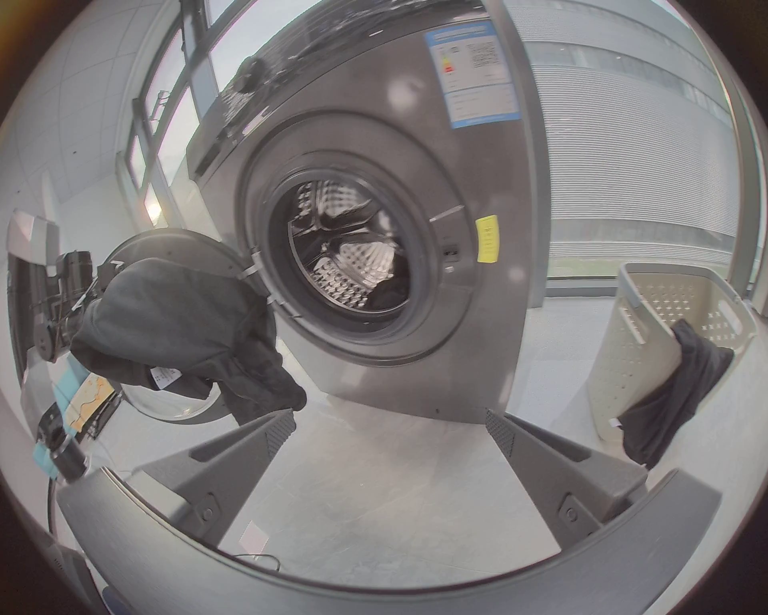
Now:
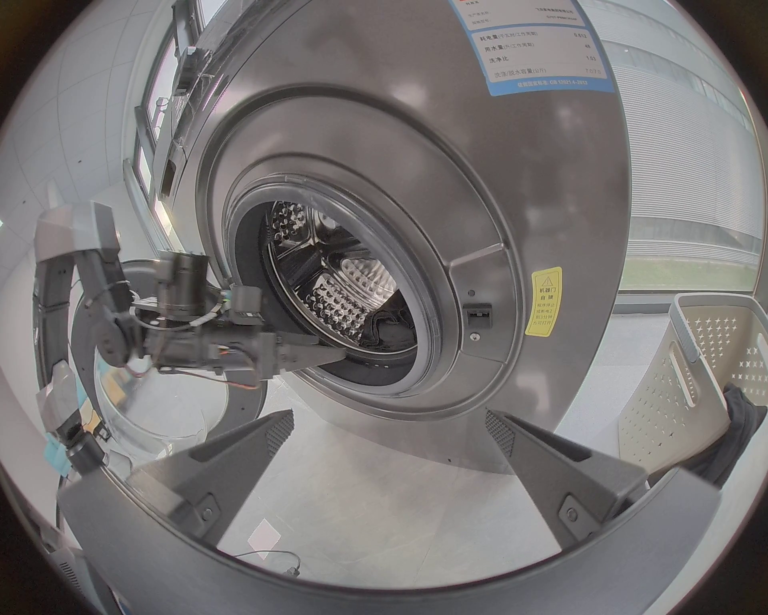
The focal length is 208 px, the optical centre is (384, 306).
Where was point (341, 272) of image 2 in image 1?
[339, 255]
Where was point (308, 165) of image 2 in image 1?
[346, 161]
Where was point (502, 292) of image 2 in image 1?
[461, 235]
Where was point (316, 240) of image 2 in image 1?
[318, 227]
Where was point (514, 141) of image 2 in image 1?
[461, 153]
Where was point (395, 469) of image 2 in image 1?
[390, 428]
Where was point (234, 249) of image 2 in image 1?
[268, 219]
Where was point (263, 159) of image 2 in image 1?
[311, 153]
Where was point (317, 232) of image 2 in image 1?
[320, 220]
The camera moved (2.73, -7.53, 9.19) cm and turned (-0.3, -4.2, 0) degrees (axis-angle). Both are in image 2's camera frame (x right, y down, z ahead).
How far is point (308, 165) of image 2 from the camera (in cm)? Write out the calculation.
Match in image 1: (346, 161)
Lens distortion: too large to triangulate
Estimated depth ≈ 13.6 cm
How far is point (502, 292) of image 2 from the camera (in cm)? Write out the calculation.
Match in image 1: (461, 235)
Lens distortion: too large to triangulate
Estimated depth ≈ 13.1 cm
